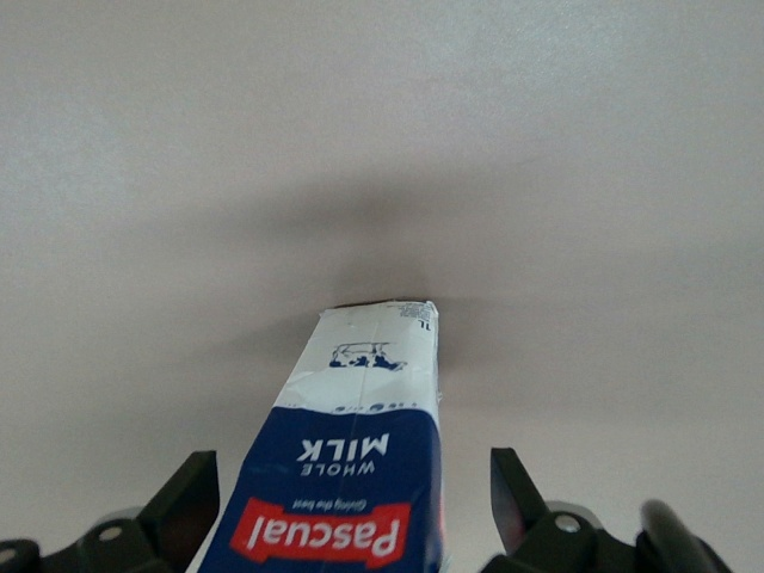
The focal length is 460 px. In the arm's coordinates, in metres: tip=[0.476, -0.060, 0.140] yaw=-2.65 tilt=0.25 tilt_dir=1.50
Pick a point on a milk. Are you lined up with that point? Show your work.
Milk: pixel (364, 419)
Where the gripper would land: (396, 309)
Gap right in the image ≈ 0.003 m
Gap up in the image ≈ 0.011 m, after correcting for the viewing angle (in raw pixels, the point is below the landing spot)
Image right, in the arm's axes = (cos(yaw), sin(yaw)) = (cos(-2.65), sin(-2.65)) = (-0.882, -0.472)
Image up, in the arm's axes = (-sin(yaw), cos(yaw)) = (0.472, -0.882)
Move = gap right × image right + gap up × image up = 0.003 × (-0.882, -0.472) + 0.011 × (0.472, -0.882) = (0.003, -0.011) m
New position = tip + move = (0.476, -0.060) + (0.003, -0.011) = (0.479, -0.071) m
Distance to move = √(0.003² + (-0.011)²) = 0.011 m
Lined up (within 0.02 m)? 0.011 < 0.02, so yes
